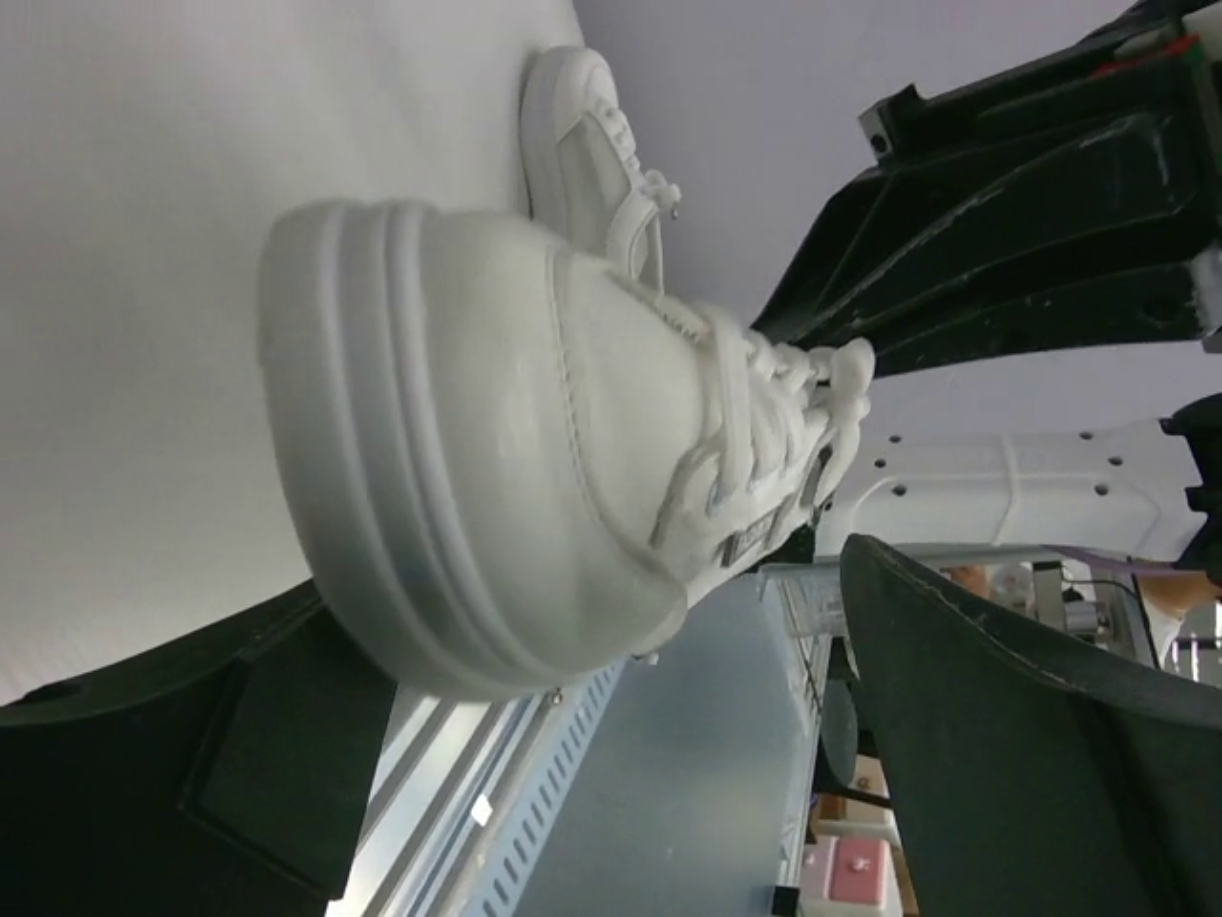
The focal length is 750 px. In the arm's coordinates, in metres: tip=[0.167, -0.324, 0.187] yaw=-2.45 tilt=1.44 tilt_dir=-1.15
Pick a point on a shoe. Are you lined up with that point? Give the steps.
Shoe: pixel (592, 191)
Where the gripper would land if lowered vertically: (113, 624)
Error right in the picture ~ 0.177 m
Error up in the picture ~ 0.289 m
Picture right, in the arm's axes = (cos(yaw), sin(yaw)) = (cos(-2.45), sin(-2.45)) = (-0.770, -0.638)
Picture up, in the arm's axes = (-sin(yaw), cos(yaw)) = (0.638, -0.770)
Move = error right * picture right + error up * picture up = 0.177 * (-0.770, -0.638) + 0.289 * (0.638, -0.770) = (0.048, -0.335) m
New position = tip + move = (0.167, -0.324) + (0.048, -0.335) = (0.215, -0.659) m
Distance to move = sqrt(0.048**2 + (-0.335)**2) = 0.338 m
Lined up (within 0.02 m)? 0.338 >= 0.02, so no
